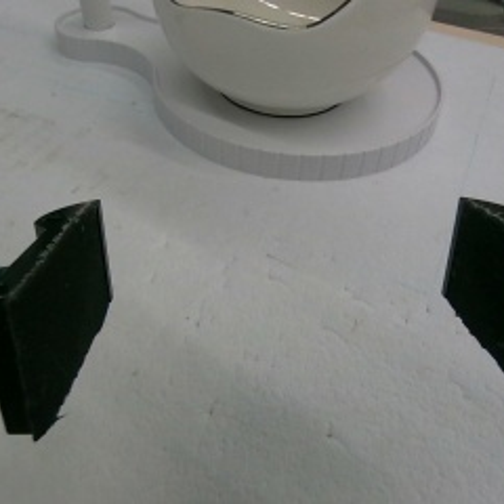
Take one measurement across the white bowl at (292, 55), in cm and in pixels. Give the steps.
Physical span ≈ 10.3 cm
Edges: (181, 57), (406, 57)
Span in pixels = 406 − 181 = 225 px
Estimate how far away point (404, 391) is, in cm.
15.0
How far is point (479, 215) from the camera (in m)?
0.096
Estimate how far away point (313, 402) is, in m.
0.147
